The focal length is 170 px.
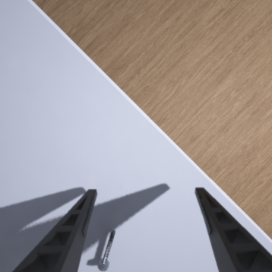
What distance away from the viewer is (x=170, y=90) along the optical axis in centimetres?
91.6

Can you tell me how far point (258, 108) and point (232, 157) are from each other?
31.3cm

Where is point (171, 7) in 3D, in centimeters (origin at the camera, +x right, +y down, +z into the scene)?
(18.9, -66.8, 88.4)

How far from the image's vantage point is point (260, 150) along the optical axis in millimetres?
974

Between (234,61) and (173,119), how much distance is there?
0.47 metres

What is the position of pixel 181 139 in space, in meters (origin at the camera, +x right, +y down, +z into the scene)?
(0.248, 0.019, 0.939)

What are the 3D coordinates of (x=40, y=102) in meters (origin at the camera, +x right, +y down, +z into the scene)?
(-0.058, -0.021, 0.108)

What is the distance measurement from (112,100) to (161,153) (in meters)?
0.05

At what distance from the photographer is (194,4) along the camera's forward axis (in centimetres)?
89.0

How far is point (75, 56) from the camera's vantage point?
0.353 feet

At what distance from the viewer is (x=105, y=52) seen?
881 mm

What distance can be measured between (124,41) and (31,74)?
0.90m

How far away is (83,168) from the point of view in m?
0.11

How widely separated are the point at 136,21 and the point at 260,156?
3.297 feet

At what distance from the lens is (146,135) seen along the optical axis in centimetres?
11.4

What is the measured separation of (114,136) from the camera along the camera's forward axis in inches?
4.44

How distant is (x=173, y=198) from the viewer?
0.388 feet

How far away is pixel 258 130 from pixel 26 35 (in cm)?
114.7
